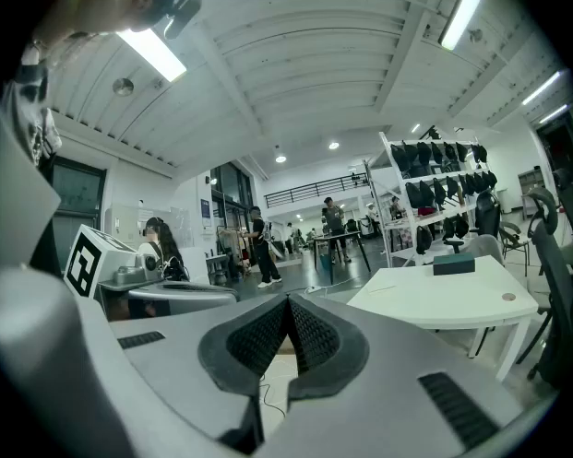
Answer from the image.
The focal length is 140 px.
Prompt: Distance of the spot at (311,278) from the lens?
A. 5.2 feet B. 2.0 feet C. 3.2 feet D. 8.4 feet
Response: D

Prompt: camera to the spot at (316,272) distance pls
A. 4.0 feet B. 6.1 feet C. 9.5 feet
Response: C

Prompt: Find the depth of the spot at (190,154).
A. 11.3 feet B. 6.7 feet
Response: B

